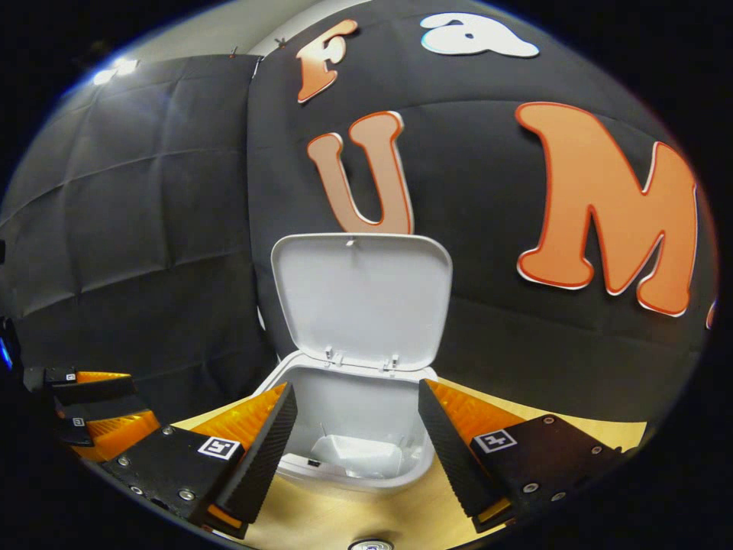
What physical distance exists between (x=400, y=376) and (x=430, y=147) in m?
0.399

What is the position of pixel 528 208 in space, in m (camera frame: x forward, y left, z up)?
(0.293, -0.240, 0.112)

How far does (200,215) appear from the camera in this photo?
0.603m

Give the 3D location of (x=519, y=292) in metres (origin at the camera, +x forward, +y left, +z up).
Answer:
(0.352, -0.255, -0.031)

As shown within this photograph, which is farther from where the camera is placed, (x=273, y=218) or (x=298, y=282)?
(x=273, y=218)

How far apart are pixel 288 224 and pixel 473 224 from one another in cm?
49.0

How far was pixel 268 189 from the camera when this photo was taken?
25.46 inches

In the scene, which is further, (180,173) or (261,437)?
(180,173)

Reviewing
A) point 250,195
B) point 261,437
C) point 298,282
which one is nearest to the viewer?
point 261,437

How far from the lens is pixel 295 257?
24.3cm

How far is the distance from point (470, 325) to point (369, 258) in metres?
0.315

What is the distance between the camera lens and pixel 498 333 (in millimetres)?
403

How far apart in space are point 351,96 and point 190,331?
85.2 cm

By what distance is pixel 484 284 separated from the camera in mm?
392

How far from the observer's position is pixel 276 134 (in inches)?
22.49

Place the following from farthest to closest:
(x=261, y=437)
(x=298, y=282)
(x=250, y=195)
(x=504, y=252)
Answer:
(x=250, y=195) > (x=504, y=252) > (x=298, y=282) > (x=261, y=437)

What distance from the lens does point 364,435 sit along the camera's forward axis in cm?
39.4

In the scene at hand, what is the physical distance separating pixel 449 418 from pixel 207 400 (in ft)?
3.071

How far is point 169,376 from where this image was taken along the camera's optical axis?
53.9cm

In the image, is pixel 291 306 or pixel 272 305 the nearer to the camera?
pixel 291 306

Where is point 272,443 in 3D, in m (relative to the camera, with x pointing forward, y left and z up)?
(0.082, 0.042, -0.089)

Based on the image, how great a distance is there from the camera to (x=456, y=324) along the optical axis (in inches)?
18.09

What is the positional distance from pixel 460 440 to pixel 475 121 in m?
0.422
